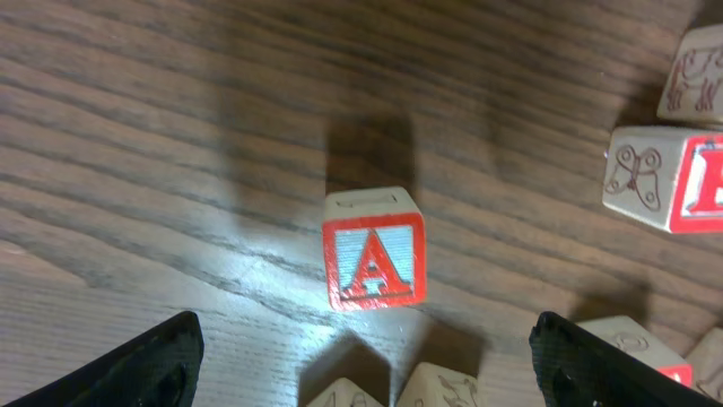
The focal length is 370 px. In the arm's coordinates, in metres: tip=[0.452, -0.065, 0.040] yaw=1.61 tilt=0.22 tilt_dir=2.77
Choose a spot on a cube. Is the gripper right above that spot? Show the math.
Cube: pixel (373, 230)
Spot straight below the gripper: (356, 301)
Error right in the picture ≈ 0.004 m
Error up in the picture ≈ 0.023 m
Picture right, in the arm's axes = (cos(yaw), sin(yaw)) = (cos(1.61), sin(1.61)) = (-0.039, 0.999)
Picture up, in the arm's axes = (-sin(yaw), cos(yaw)) = (-0.999, -0.039)
Move = error right × picture right + error up × picture up = 0.004 × (-0.039, 0.999) + 0.023 × (-0.999, -0.039) = (-0.023, 0.003) m
Target = tip + move = (0.452, -0.065) + (-0.023, 0.003) = (0.429, -0.062) m
Distance to move = √((-0.023)² + 0.003²) = 0.023 m
Lined up (within 0.02 m)? 0.023 ≥ 0.02, so no
